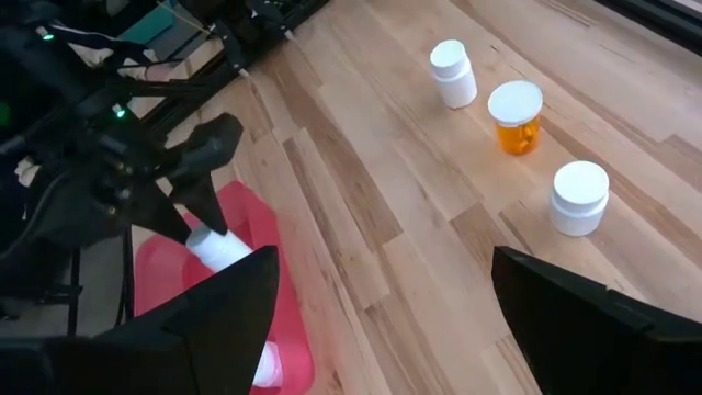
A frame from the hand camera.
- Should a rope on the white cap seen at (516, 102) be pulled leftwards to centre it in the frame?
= yes
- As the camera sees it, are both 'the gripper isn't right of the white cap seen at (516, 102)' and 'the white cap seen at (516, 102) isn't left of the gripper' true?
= yes
